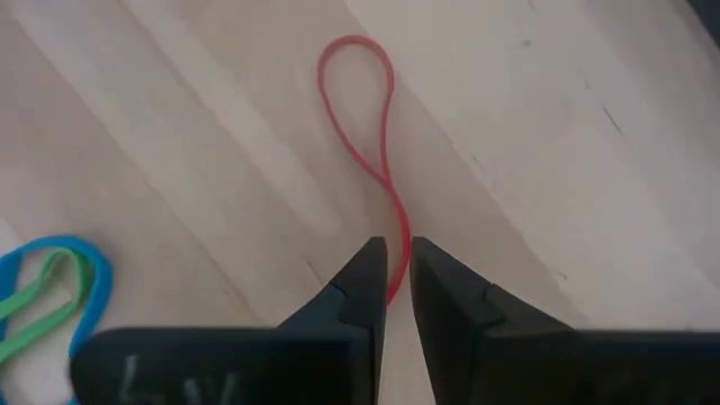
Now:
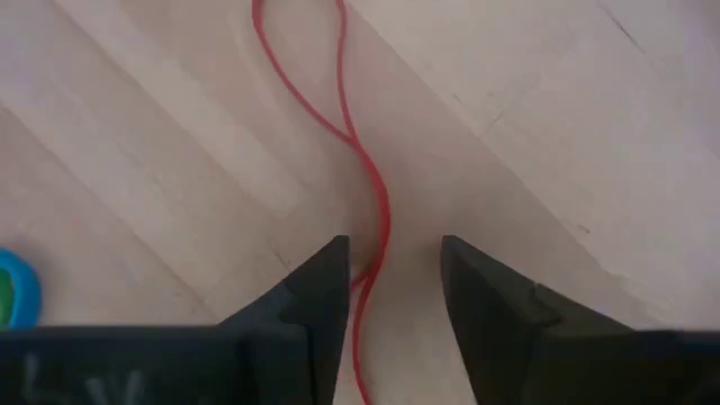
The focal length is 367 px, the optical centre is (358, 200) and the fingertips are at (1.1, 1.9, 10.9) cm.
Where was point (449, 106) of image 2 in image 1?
[467, 164]
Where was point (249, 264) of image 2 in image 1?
[287, 271]
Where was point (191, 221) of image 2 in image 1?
[244, 232]
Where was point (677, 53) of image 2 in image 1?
[651, 140]
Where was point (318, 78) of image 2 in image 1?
[364, 128]
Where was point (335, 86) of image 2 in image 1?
[378, 137]
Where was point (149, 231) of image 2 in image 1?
[207, 237]
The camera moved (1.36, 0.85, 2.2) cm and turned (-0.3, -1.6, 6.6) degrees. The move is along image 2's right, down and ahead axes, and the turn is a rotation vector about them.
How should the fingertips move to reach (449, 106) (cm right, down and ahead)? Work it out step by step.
Match in image 1: (467, 164)
Lens distortion: small
Corrected for the turn = (467, 164) rotated by (0.3, 1.6, -6.6) degrees = (473, 149)
Parallax in y = 149 - 106 = 43 px
Pixels from centre = 149 - 200 = -51 px
Depth = (focal length * move down - pixels from centre * move ahead) / parallax = (367 * 0.85 - (-51) * 2.2) / 43 = (311.95 - (-112.2)) / 43 = 424.15 / 43 = 9.9 cm
Right of the camera = (x - centre x) * depth / focal length = (449 - 358) * 9.9 / 367 = 2.5 cm
Down from the camera = (y - centre y) * depth / focal length = (106 - 200) * 9.9 / 367 = -2.5 cm
Offset = (right, down, depth) - fingertips = (2.5, -2.5, 9.9) - (1.1, 1.9, 10.9) = (1.4, -4.4, -1.0) cm
If I closed now, would that point be between the fingertips? no
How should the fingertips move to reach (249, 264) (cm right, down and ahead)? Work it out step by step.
Match in image 1: (287, 271)
Lens distortion: small
Corrected for the turn = (287, 271) rotated by (0.3, 1.6, -6.6) degrees = (306, 276)
Parallax in x = 306 - 249 = 57 px
Pixels from centre = 306 - 358 = -52 px
Depth = (focal length * move right - pixels from centre * move ahead) / parallax = (367 * 1.36 - (-52) * 2.2) / 57 = (499.12 - (-114.4)) / 57 = 613.52 / 57 = 10.8 cm
Right of the camera = (x - centre x) * depth / focal length = (249 - 358) * 10.8 / 367 = -3.2 cm
Down from the camera = (y - centre y) * depth / focal length = (264 - 200) * 10.8 / 367 = 1.9 cm
Offset = (right, down, depth) - fingertips = (-3.2, 1.9, 10.8) - (1.1, 1.9, 10.9) = (-4.3, 0.0, -0.1) cm
If I closed now, would that point be between the fingertips? maybe
